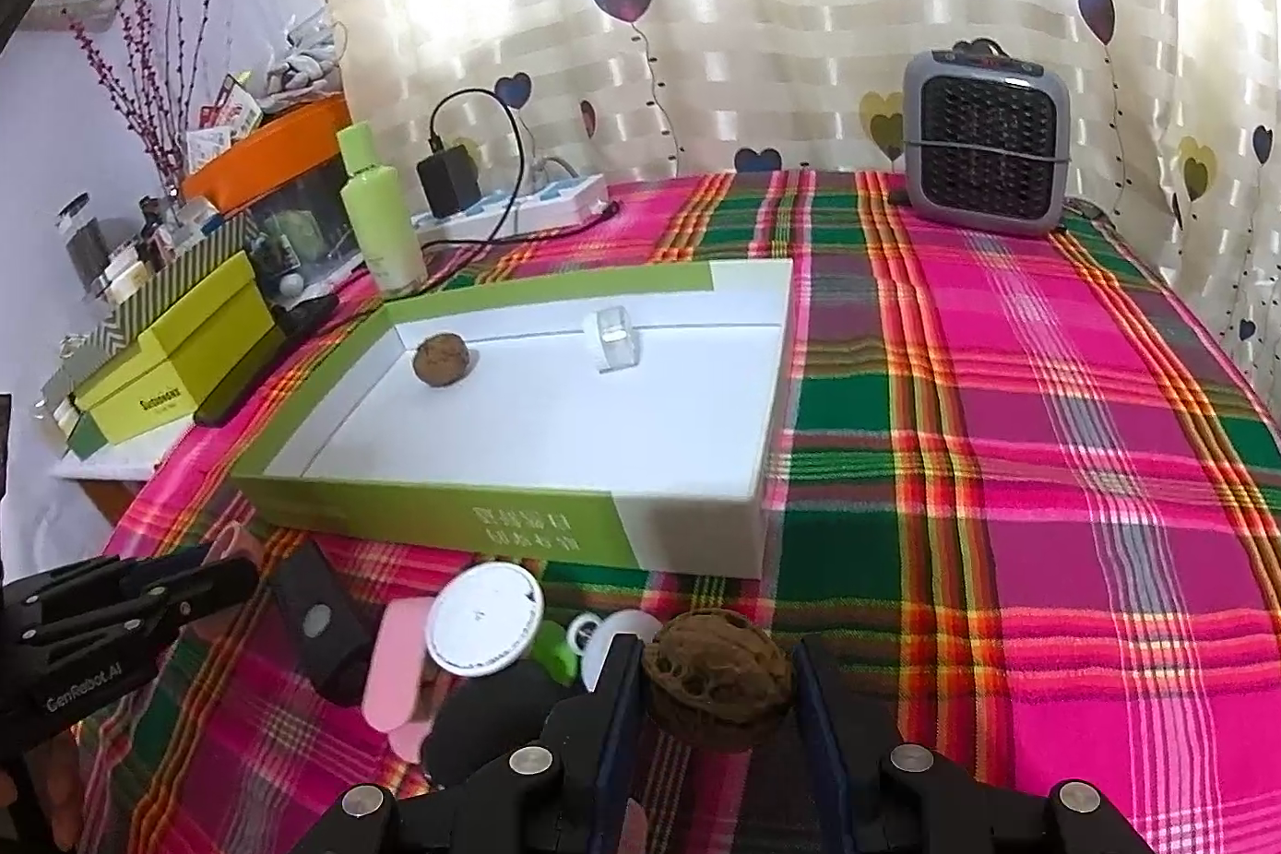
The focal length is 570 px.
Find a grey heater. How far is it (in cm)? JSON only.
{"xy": [986, 121], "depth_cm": 27.4}
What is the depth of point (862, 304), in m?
0.27
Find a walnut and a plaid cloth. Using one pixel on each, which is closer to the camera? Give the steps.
Walnut: at (719, 679), depth ≈ 10.3 cm
Plaid cloth: at (1048, 528), depth ≈ 16.3 cm
Depths: 10.3 < 16.3
Closer: walnut
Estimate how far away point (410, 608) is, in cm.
15.0
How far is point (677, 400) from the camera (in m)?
0.23
